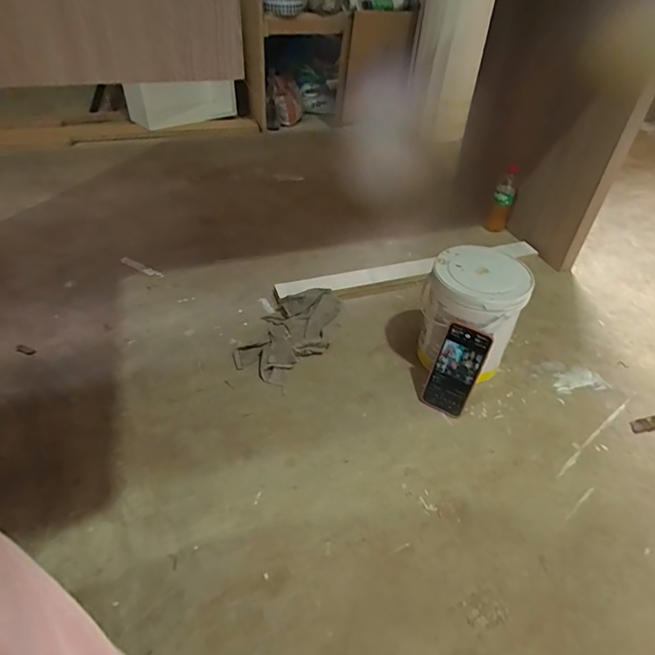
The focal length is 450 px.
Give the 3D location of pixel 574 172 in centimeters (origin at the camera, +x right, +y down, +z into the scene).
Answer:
(56.9, -35.7, 104.0)

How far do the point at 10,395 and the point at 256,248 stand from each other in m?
0.67

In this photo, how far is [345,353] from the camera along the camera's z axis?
90.7 cm

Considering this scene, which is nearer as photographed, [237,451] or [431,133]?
[237,451]

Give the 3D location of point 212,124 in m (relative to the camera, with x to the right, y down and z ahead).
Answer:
(-0.437, -0.776, 1.727)

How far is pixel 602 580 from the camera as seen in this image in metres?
0.61

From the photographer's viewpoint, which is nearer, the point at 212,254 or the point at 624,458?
the point at 624,458

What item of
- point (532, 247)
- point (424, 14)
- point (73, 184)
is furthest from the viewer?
point (424, 14)

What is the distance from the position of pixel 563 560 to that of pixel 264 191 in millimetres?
1213

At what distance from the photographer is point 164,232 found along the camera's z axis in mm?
1182

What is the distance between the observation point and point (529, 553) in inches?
24.79

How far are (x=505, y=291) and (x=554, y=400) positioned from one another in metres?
0.25

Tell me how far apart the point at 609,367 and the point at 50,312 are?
1.14 meters

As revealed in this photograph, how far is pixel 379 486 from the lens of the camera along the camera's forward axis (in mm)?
704

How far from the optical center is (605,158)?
3.166ft

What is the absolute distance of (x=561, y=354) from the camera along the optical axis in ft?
3.04

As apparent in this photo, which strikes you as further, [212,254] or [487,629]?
[212,254]

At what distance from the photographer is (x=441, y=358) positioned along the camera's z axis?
786 mm

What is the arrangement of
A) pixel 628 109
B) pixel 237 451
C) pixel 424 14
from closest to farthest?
pixel 237 451, pixel 628 109, pixel 424 14

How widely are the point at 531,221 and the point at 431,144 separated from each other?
73.5 centimetres

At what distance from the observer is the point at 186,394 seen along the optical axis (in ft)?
2.68

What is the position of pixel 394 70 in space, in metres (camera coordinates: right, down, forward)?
(0.255, -0.978, 1.721)

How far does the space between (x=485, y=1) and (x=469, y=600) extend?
5.381ft
